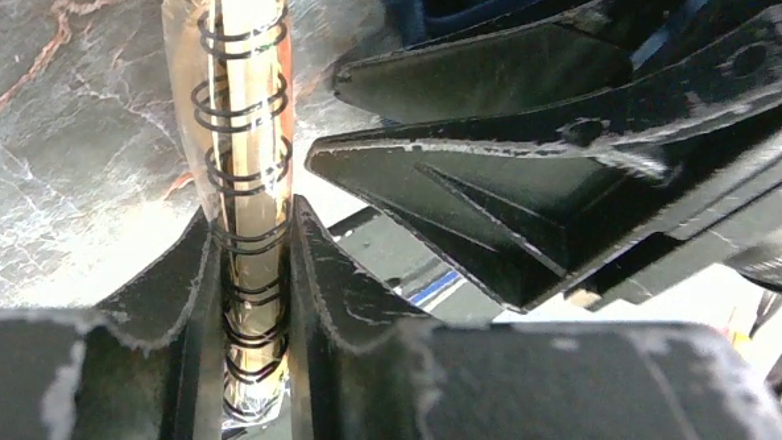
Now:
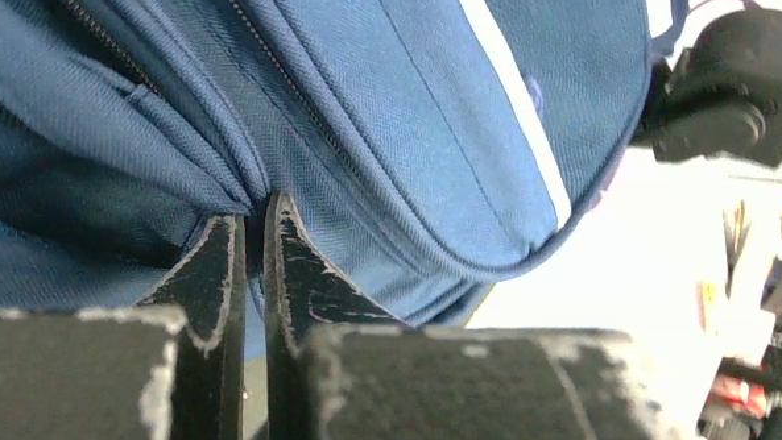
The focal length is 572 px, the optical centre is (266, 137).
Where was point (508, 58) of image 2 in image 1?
out of view
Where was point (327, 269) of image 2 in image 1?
on the gripper
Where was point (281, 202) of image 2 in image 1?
moved
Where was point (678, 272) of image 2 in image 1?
[714, 312]
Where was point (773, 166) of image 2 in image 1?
out of view
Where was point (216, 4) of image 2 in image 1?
out of view
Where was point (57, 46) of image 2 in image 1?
out of view
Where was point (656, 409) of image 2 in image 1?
on the gripper
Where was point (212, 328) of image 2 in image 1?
on the gripper
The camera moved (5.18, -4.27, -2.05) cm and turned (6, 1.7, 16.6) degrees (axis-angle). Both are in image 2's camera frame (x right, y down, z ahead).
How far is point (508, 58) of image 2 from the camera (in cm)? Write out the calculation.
Same point in image 1: out of view, so can't triangulate
Depth ≈ 16.8 cm
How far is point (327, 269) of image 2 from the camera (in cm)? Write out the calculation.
Same point in image 1: it moves with the camera, so can't triangulate
Depth ≈ 9.5 cm
